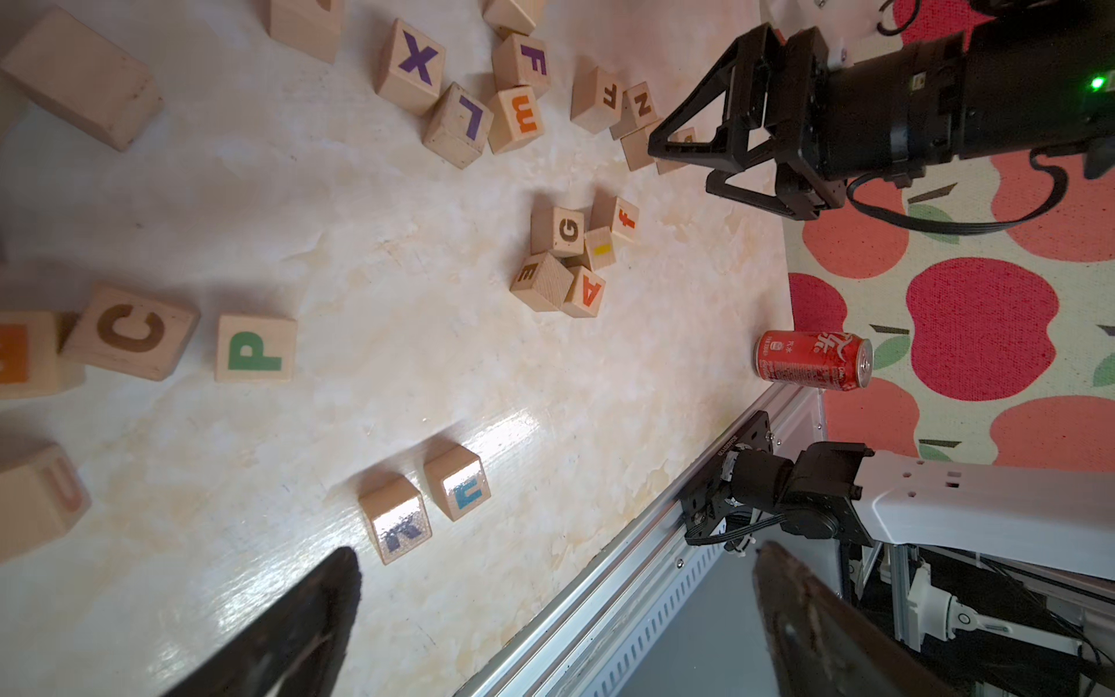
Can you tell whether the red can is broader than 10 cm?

No.

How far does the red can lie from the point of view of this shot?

45.1 cm.

